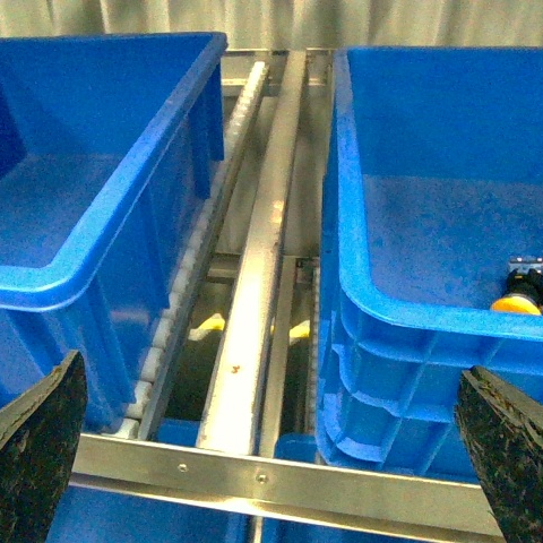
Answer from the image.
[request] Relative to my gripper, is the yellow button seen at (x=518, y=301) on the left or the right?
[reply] Right.
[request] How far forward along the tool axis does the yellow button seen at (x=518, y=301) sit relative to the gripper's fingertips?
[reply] Roughly 259 mm.
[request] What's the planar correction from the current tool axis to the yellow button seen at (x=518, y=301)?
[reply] Right: 247 mm; down: 150 mm.
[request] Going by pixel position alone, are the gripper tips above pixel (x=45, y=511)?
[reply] Yes.
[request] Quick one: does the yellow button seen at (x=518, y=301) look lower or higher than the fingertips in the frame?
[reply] Higher.
